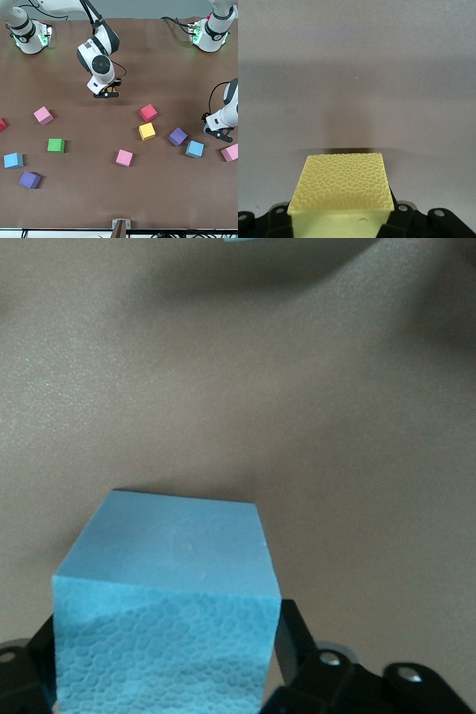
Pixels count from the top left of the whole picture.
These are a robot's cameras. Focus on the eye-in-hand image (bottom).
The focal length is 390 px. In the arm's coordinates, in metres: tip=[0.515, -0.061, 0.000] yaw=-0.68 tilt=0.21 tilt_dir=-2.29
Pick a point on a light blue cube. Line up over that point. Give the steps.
Light blue cube: at (164, 575)
Going straight down, the gripper lands at: (180, 612)
Gap right in the picture: about 0.002 m
Gap up in the picture: about 0.055 m
Picture right, in the arm's axes = (cos(yaw), sin(yaw)) = (cos(-0.68), sin(-0.68)) = (0.778, -0.629)
Picture up, in the arm's axes = (-sin(yaw), cos(yaw)) = (0.629, 0.778)
Move = gap right * picture right + gap up * picture up = 0.002 * (0.778, -0.629) + 0.055 * (0.629, 0.778) = (0.036, 0.042) m
New position = tip + move = (0.515, -0.061) + (0.036, 0.042) = (0.551, -0.019) m
Length of the move = sqrt(0.036^2 + 0.042^2) = 0.055 m
Lined up already (within 0.02 m)? 0.055 >= 0.02, so no
